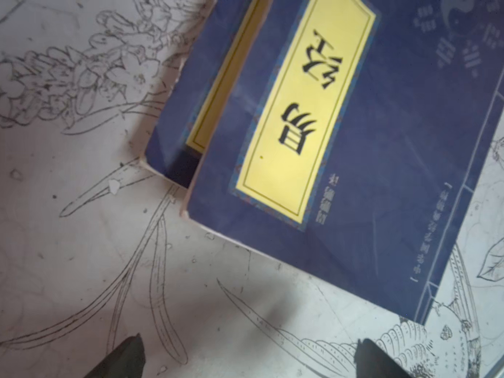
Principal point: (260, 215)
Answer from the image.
(1) Give the vector from the gripper fingertips to the navy book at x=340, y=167 in cm, in the camera frame with x forward, y right, z down.
Solution: [0.8, 3.9, -6.9]
(2) camera frame is x forward, y right, z down. where is the yellow label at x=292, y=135, in cm?
Solution: [9.5, 1.7, -2.8]
